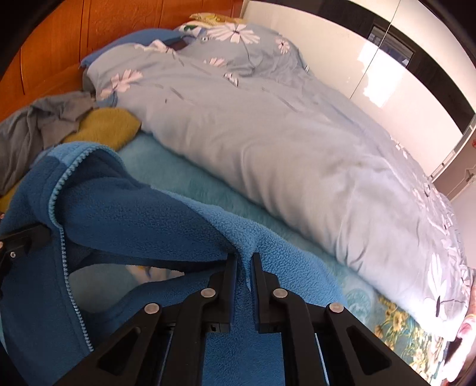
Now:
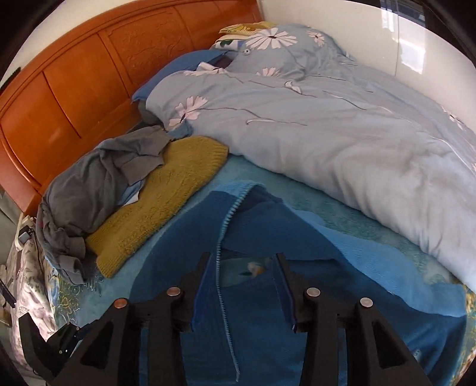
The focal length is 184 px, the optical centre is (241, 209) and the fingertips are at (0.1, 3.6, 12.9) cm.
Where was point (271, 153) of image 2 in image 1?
[178, 133]
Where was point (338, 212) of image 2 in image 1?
[236, 206]
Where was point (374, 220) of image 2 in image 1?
[279, 220]
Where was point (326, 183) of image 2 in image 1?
[227, 170]
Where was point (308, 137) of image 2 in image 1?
[222, 123]
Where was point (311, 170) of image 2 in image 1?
[214, 155]
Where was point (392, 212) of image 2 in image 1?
[303, 213]
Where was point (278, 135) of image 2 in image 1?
[191, 116]
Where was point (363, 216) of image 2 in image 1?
[266, 214]
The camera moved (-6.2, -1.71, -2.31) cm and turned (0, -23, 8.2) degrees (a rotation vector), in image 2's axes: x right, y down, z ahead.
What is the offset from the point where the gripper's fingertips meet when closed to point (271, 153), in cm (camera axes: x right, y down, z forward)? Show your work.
Match in image 1: (178, 133)
Lens distortion: too large to triangulate
Depth by eye ≈ 32.3 cm
Right of the camera ≈ 5.6 cm
Down from the camera ≈ -10.3 cm
Offset = (right, down, depth) − fingertips = (5.6, -10.3, 32.3) − (0.1, 3.6, 12.9) = (5.5, -13.9, 19.4) cm
If I closed now, would that point be between the fingertips? no
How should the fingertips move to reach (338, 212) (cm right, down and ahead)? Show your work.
Match in image 1: (236, 206)
Lens distortion: too large to triangulate
Depth by eye ≈ 27.2 cm
Right of the camera ≈ 16.1 cm
Down from the camera ≈ 0.5 cm
Offset = (right, down, depth) − fingertips = (16.1, 0.5, 27.2) − (0.1, 3.6, 12.9) = (16.0, -3.1, 14.3) cm
If I closed now, would that point be between the fingertips? no
